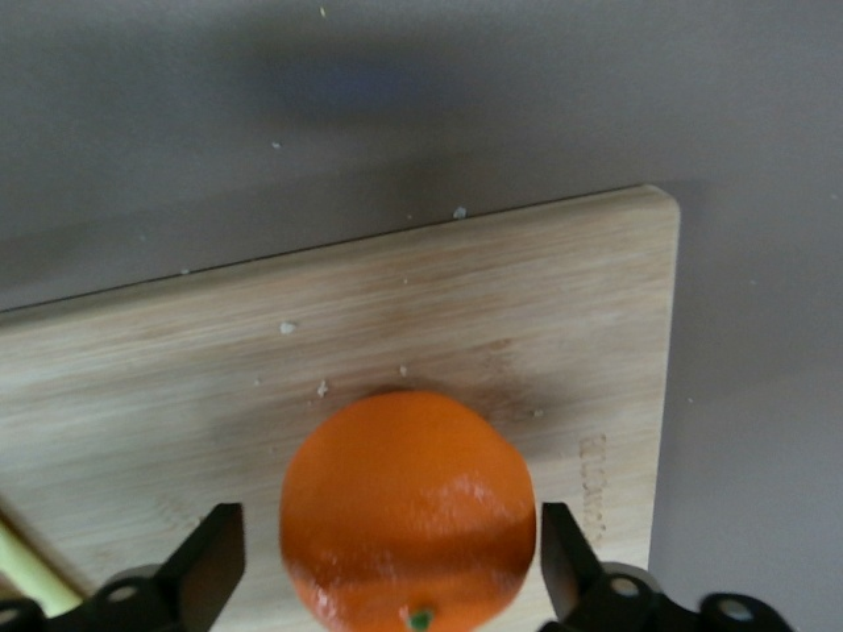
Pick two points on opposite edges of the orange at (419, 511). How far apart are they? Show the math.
Actual size ≈ 6.8 cm
Endpoints: (279, 511), (535, 511)
Apparent size = 535 − 279 = 256 px
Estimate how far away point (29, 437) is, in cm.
15.9
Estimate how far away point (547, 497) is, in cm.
19.6
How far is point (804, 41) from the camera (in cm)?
13.4
